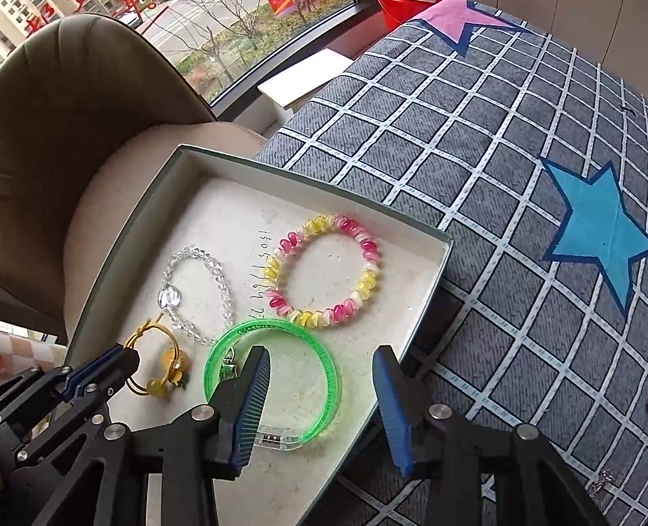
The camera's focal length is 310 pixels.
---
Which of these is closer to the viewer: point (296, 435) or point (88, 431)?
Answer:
Pretty sure it's point (88, 431).
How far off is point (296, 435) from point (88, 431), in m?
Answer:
Best guess: 0.119m.
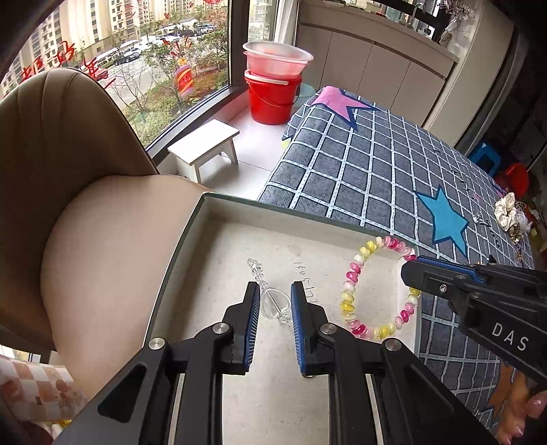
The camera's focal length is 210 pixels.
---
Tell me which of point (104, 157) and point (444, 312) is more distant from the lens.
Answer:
Point (104, 157) is the farther one.
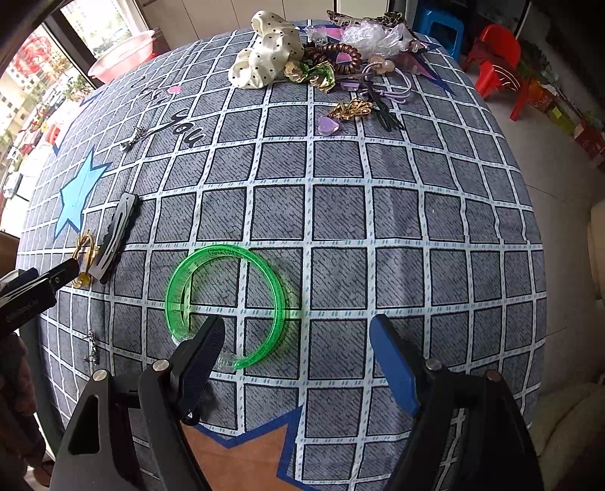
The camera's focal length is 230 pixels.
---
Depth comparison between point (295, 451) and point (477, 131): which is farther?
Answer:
Point (477, 131) sits farther back.
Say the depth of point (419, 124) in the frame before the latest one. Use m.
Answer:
I'd estimate 1.211m.
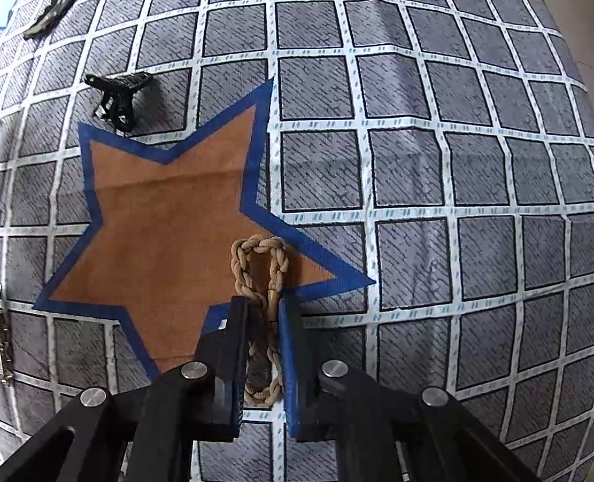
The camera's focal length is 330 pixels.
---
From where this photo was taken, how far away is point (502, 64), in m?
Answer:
Point (502, 64) sits about 0.150m away.
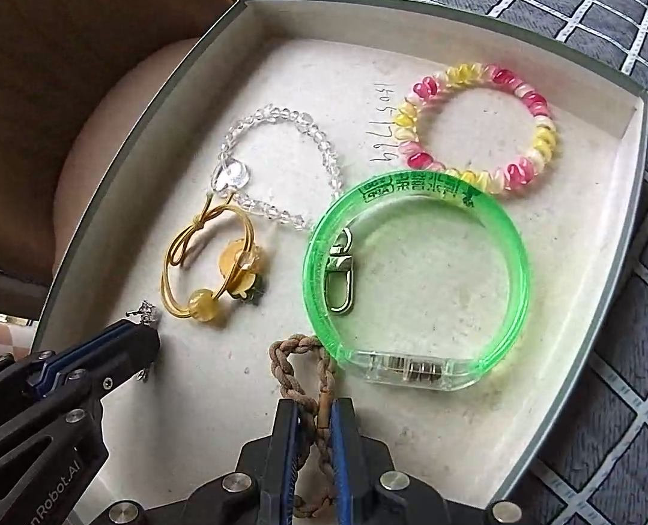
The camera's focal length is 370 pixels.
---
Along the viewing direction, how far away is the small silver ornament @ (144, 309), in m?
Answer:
0.167m from the camera.
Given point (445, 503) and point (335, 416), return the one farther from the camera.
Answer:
It's point (335, 416).
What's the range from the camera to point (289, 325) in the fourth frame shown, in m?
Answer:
The depth is 0.103m.
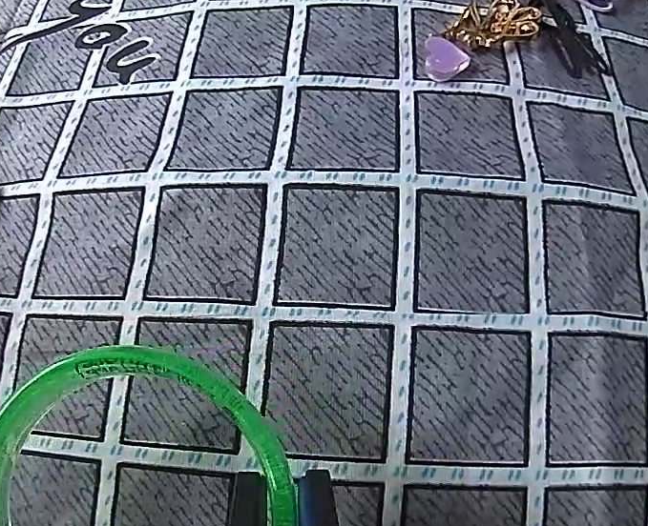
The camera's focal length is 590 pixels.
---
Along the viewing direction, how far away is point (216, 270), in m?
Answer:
It's roughly 0.172m from the lens.
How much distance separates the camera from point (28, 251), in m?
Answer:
Somewhere near 0.179m.
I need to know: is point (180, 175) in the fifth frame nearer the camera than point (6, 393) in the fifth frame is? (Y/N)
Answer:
N
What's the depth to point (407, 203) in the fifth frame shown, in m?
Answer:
Depth: 0.139m.
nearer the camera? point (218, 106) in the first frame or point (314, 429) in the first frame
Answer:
Point (314, 429) in the first frame.
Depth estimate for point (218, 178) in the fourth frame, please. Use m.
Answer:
Approximately 0.139m.
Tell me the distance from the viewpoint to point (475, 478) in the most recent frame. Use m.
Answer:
Roughly 0.145m.
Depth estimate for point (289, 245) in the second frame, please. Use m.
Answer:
Somewhere near 0.196m.
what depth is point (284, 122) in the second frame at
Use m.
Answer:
1.203m from the camera.
